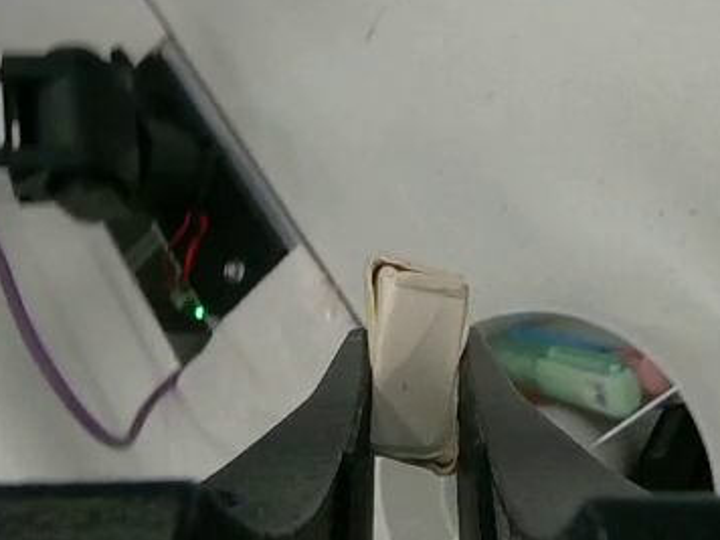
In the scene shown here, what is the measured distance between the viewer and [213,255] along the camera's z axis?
0.533 m

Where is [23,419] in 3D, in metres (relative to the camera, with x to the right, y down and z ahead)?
(-0.251, 0.111, 0.623)

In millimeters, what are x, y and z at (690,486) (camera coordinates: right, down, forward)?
(138, 90, 325)

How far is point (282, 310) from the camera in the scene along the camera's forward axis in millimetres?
512

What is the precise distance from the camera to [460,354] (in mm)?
127

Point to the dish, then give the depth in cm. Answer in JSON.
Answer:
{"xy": [425, 532], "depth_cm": 37.1}

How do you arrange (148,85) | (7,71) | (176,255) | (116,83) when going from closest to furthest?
(7,71) < (116,83) < (176,255) < (148,85)

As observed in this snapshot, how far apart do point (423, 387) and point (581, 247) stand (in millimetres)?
317

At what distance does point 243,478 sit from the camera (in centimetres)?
8.4

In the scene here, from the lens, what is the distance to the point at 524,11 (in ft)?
1.485

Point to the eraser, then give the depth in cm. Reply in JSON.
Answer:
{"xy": [417, 334], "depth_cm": 12.9}

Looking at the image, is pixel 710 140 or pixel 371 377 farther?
pixel 710 140

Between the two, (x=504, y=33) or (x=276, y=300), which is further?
(x=276, y=300)

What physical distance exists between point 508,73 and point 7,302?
43.2 centimetres

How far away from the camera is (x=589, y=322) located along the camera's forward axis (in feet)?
1.071

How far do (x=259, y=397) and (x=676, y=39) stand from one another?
32.7 centimetres

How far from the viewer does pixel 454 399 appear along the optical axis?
5.09 inches

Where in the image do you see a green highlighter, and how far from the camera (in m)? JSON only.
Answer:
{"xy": [575, 375], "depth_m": 0.329}

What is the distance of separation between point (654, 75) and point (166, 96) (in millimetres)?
336

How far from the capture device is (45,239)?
0.630m
